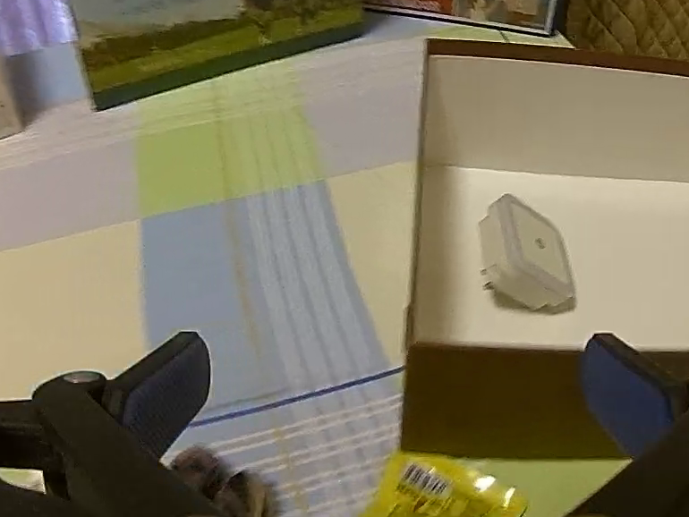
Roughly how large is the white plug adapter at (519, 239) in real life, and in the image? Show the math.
Actual size ≈ 7.9 cm
Endpoints: (510, 194), (536, 312)
Apparent size = √((536 − 510)² + (312 − 194)²) = 121 px
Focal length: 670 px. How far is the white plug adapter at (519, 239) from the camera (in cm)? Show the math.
Depth = focal length × actual size ÷ apparent size = 670 × 7.9 ÷ 121 = 43.7 cm
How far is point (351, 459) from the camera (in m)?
0.355
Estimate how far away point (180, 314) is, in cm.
41.9
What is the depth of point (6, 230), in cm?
45.8
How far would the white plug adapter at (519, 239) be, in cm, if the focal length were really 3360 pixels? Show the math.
Depth = focal length × actual size ÷ apparent size = 3360 × 7.9 ÷ 121 = 219.4 cm
